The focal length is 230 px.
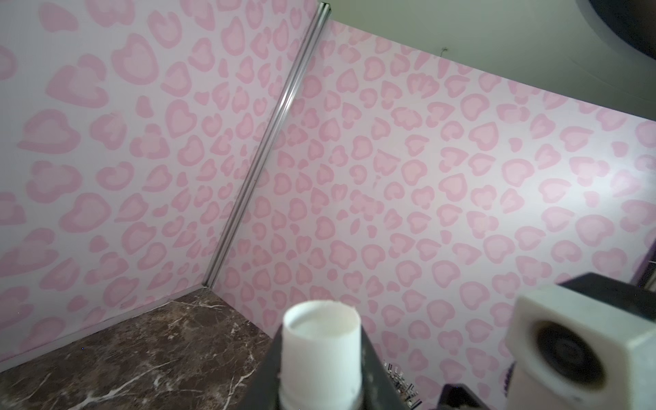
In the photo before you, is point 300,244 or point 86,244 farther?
point 300,244

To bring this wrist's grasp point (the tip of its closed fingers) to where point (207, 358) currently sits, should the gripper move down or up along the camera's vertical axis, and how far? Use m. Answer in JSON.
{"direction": "down", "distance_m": 0.292}

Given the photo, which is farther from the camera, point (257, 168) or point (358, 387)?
point (257, 168)

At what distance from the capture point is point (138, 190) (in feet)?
1.57

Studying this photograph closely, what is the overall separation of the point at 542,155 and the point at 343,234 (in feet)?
1.83

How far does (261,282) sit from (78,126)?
593mm

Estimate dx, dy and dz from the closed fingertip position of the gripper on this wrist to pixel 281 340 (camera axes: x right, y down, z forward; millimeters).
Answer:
(-13, -5, -11)

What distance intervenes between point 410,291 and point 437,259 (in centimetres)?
11.8

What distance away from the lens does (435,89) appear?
2.191 feet

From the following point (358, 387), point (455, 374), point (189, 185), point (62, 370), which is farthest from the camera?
point (455, 374)

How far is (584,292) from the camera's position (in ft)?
0.29

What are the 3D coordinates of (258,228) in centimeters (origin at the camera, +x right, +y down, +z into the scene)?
(-21.3, 7.7, 80.0)

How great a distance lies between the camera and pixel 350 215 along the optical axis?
0.72m

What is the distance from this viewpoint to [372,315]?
696 mm

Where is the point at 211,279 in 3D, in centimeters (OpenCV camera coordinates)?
(-38.0, 24.7, 81.0)

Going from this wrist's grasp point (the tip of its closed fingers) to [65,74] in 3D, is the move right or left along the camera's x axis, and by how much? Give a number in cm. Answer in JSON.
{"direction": "left", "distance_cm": 35.5}

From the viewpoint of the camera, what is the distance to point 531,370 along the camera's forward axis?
9.6 centimetres

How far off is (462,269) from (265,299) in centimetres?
61.5

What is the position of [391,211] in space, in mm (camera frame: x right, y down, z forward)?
(217, 20, 691)

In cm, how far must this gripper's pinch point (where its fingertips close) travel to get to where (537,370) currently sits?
9.1

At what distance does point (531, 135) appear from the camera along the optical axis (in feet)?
1.98

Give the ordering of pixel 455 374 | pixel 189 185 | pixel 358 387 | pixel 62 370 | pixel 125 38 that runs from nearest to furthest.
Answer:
pixel 358 387 → pixel 125 38 → pixel 62 370 → pixel 189 185 → pixel 455 374

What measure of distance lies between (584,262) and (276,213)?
833 millimetres

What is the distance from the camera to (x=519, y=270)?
599mm

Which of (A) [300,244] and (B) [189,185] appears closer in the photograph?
(B) [189,185]

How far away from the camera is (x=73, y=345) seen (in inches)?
17.26

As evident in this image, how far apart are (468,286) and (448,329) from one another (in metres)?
0.12
